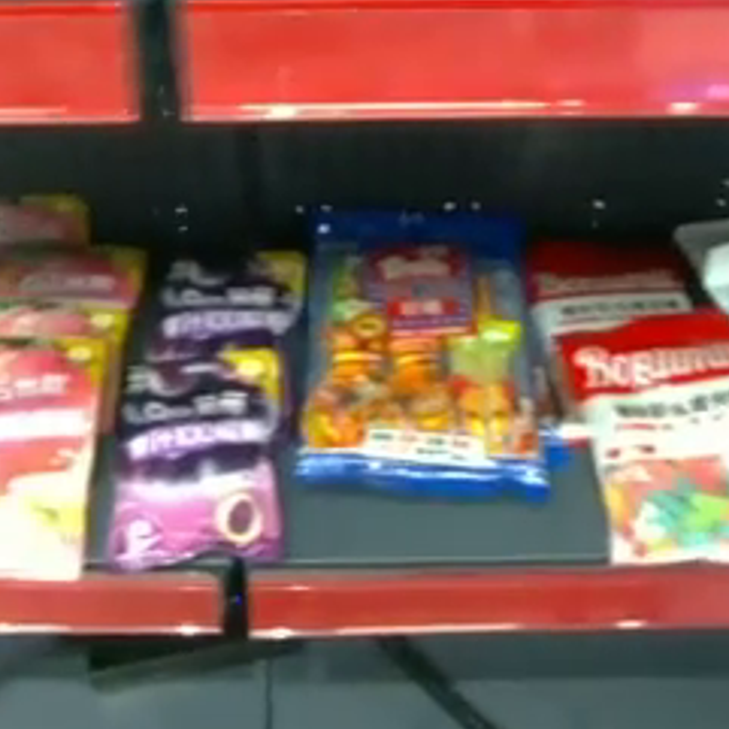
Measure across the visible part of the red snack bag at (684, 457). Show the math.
Actual size: about 16.0 cm
Edge pixels: (649, 320), (710, 557)
Apparent size = sqrt((710 - 649)^2 + (557 - 320)^2) = 245 px
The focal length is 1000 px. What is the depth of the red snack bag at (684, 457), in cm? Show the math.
Depth = focal length * actual size / apparent size = 1000 * 16.0 / 245 = 65.3 cm
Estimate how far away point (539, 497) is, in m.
0.635
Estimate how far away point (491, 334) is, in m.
0.696
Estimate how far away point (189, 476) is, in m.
0.639
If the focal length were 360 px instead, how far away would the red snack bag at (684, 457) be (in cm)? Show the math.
Depth = focal length * actual size / apparent size = 360 * 16.0 / 245 = 23.5 cm
